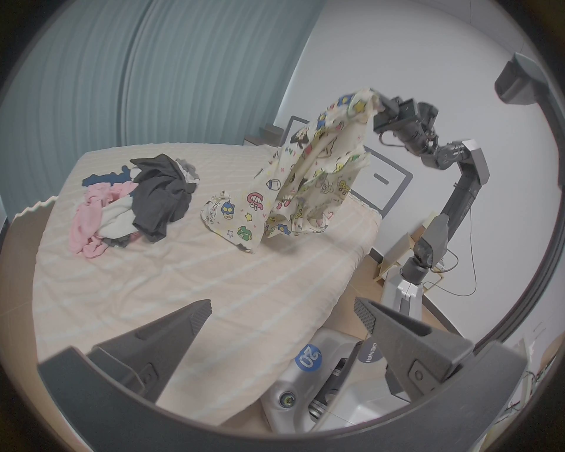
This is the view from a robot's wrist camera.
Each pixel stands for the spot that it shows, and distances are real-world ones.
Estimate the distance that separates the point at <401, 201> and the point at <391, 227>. 11.1 in
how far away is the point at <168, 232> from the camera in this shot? 15.3 in
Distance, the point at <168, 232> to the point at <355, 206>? 45.9 in
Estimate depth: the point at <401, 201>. 46.4 in
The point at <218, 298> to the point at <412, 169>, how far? 62.7 in
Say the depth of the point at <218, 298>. 12.3 in
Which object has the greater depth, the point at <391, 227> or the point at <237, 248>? the point at <391, 227>
